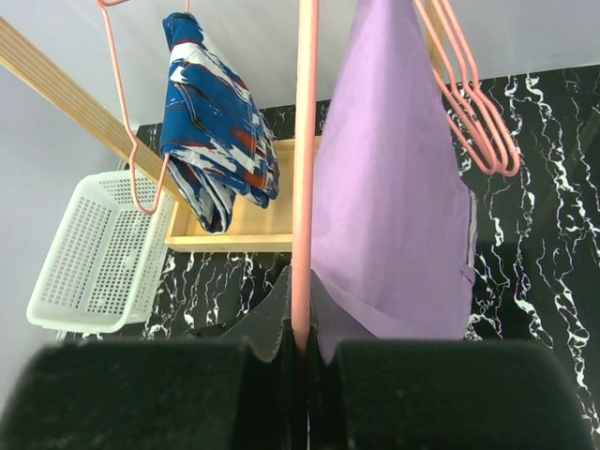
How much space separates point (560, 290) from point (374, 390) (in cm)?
66.0

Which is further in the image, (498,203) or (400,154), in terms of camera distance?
(498,203)

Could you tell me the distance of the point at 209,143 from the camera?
0.52 m

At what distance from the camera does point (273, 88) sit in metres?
0.85

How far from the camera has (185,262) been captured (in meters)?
0.80

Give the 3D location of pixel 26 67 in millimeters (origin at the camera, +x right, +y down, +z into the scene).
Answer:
(-370, -215, 485)

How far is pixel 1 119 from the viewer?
0.79m

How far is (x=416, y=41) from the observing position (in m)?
0.21

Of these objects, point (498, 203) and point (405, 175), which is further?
point (498, 203)

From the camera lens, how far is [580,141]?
641mm

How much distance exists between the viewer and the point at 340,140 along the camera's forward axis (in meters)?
0.19

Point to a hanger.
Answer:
[303,169]

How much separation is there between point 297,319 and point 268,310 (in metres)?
0.01

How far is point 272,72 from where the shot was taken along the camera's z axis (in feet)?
2.65

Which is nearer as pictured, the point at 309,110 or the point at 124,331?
the point at 309,110

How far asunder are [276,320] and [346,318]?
1.7cm

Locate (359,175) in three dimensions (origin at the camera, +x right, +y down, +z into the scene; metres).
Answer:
(0.027, -0.025, 0.175)

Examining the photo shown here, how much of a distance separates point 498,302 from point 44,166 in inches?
40.00
